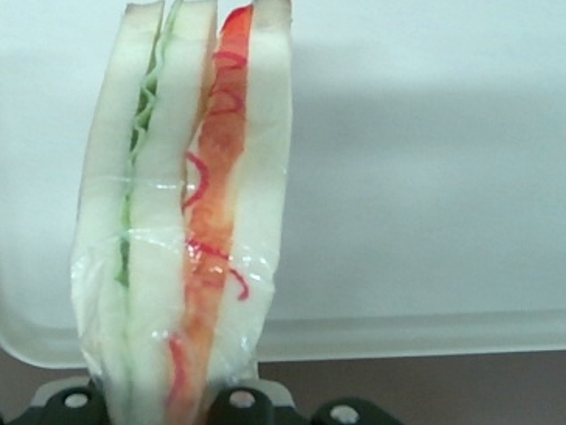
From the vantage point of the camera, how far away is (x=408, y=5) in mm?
280

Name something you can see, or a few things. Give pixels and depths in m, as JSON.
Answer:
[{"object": "tray", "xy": [461, 10], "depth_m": 0.283}, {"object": "wrapped sandwich", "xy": [187, 245], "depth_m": 0.134}]

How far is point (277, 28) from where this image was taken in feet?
0.562

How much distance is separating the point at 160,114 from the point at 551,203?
0.242 m

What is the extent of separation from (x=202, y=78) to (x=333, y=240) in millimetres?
177

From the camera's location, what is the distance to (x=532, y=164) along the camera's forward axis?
315mm

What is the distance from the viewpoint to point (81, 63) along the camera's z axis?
0.903 feet

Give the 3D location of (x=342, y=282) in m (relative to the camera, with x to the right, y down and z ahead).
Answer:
(0.031, 0.037, 0.331)

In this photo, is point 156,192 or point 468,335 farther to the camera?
point 468,335

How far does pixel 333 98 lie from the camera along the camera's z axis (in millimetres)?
293

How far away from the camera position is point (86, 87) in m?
0.280

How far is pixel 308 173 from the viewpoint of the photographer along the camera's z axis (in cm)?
30.6

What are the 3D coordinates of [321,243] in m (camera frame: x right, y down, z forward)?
(0.019, 0.016, 0.321)

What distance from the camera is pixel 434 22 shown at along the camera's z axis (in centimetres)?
28.4

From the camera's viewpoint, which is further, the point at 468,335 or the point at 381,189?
the point at 468,335

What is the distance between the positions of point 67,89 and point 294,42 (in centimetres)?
11.2

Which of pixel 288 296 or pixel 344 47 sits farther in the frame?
pixel 288 296

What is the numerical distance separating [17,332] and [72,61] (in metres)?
0.152
